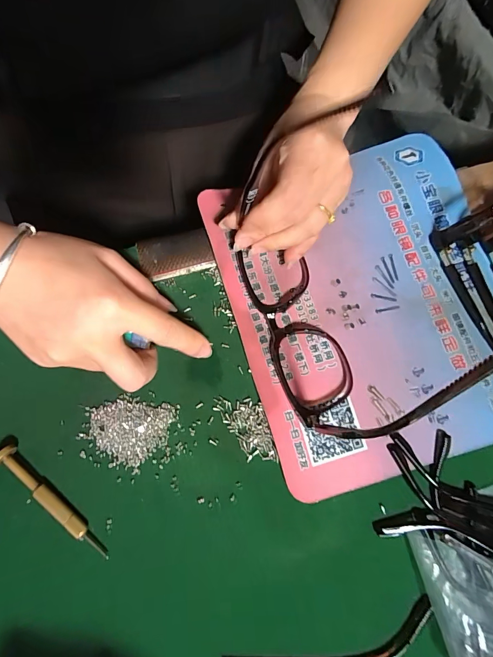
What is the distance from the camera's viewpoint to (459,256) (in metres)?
0.28

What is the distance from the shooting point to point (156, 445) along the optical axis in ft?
0.77

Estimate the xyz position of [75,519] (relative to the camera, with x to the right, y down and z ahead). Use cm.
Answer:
(-10.8, 12.1, 21.5)

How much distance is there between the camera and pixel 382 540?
9.25 inches

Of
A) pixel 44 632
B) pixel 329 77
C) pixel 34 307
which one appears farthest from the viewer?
pixel 329 77

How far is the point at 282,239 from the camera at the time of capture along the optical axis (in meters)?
0.24

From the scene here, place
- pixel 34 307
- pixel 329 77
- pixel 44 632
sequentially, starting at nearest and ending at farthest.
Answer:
pixel 34 307 < pixel 44 632 < pixel 329 77

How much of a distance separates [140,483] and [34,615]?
0.317ft

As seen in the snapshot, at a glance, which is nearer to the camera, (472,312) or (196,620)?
(196,620)

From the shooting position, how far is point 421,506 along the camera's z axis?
0.782 ft

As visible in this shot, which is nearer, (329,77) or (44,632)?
(44,632)

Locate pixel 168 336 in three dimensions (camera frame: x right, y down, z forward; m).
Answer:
(-0.048, 0.005, 0.208)

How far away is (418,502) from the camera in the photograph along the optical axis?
0.24m

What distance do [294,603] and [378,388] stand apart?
0.15 m

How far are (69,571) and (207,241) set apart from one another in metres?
0.24

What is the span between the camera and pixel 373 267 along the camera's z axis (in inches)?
10.55

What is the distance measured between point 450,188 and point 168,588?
345 millimetres

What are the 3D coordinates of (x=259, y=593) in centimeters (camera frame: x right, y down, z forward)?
(0.8, 16.6, 22.3)

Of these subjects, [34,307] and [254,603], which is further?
[254,603]

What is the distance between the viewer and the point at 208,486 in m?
0.23

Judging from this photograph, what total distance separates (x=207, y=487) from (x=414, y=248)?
0.23 m

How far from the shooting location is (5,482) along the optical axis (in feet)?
0.72

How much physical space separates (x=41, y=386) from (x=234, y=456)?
143 millimetres
